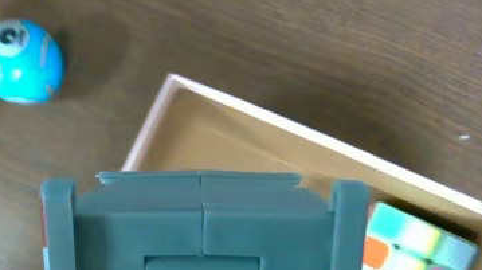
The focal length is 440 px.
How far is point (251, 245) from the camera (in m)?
0.07
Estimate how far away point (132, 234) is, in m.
0.07
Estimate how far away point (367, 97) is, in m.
0.30
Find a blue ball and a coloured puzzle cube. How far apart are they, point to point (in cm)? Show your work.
Blue ball: pixel (22, 65), depth ≈ 30.3 cm
Coloured puzzle cube: pixel (419, 258), depth ≈ 23.5 cm
Offset in the image plane ≈ 27.2 cm
Depth offset = 30.3 − 23.5 = 6.8 cm
Distance = √(offset in the image plane² + depth offset²) = √(27.2² + 6.8²) = 28.0 cm
